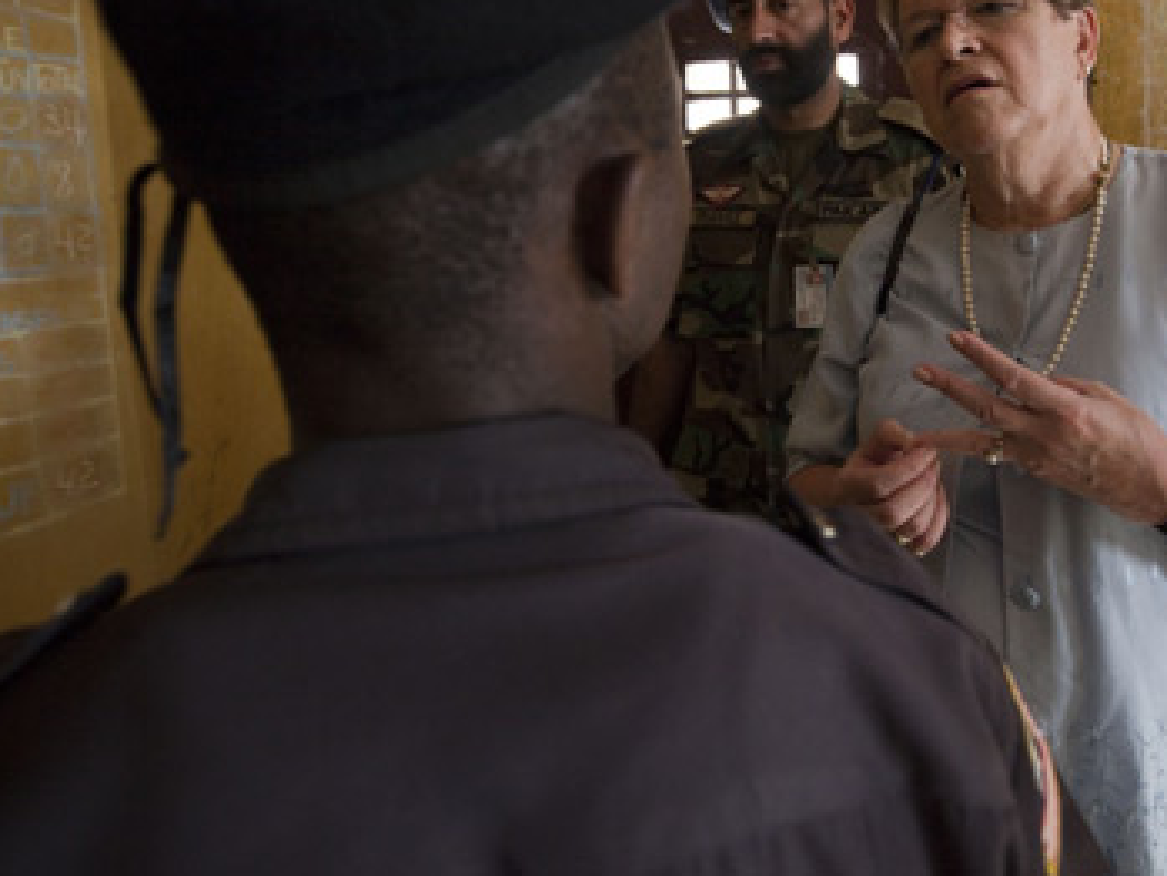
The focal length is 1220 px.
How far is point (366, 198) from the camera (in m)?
0.52
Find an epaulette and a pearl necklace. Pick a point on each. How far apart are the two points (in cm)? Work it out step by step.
Epaulette: pixel (1, 663), depth ≈ 51.5 cm
Pearl necklace: pixel (1085, 262), depth ≈ 110.1 cm
Gap in the image plane ≈ 65.4 cm
Depth gap = 110.1 - 51.5 = 58.6 cm
Distance = √(gap in the image plane² + depth gap²) = √(65.4² + 58.6²) = 87.8 cm
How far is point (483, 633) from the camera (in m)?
0.49
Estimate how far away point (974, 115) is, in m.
1.13
